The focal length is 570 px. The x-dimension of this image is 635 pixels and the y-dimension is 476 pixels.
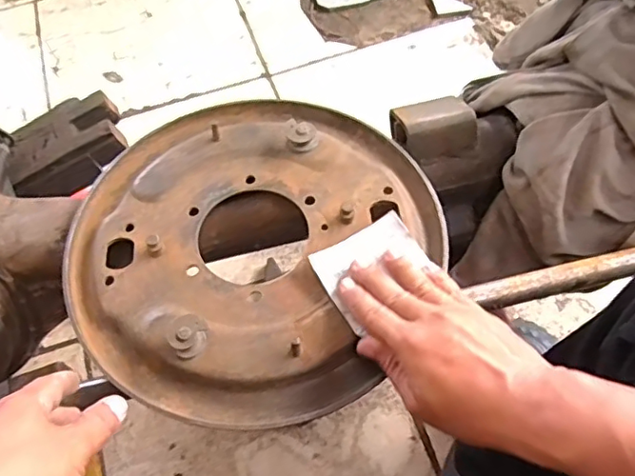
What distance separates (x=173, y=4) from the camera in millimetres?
1081

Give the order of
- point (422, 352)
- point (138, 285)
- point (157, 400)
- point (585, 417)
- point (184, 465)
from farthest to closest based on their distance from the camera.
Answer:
point (184, 465)
point (138, 285)
point (157, 400)
point (422, 352)
point (585, 417)

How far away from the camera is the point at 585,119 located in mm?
484

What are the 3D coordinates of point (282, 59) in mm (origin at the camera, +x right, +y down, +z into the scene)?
(-64, -324, 1032)

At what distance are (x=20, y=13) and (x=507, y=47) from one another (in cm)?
95.1

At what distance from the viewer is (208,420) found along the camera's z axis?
1.288ft

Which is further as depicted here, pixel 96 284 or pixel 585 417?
pixel 96 284

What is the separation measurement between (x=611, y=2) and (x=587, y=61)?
0.065 meters

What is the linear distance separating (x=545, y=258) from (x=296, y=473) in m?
0.398

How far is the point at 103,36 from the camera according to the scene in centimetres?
105.3

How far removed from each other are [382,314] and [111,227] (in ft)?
0.778

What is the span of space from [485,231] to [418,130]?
122 mm

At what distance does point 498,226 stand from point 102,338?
1.199ft

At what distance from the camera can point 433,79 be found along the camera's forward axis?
101.5cm

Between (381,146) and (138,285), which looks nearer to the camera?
(138,285)

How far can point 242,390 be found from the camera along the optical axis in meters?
0.403

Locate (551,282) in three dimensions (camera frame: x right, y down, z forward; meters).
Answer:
(0.181, 0.034, 0.453)

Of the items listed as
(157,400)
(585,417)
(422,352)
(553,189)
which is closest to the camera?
(585,417)

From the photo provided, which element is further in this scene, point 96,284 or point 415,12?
point 415,12

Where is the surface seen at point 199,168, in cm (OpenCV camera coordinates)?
(-10.4, -6.0, 49.4)

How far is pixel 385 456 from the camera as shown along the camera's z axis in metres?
0.729

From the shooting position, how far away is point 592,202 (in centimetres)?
49.6

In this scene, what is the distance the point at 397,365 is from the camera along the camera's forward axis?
37.6 cm
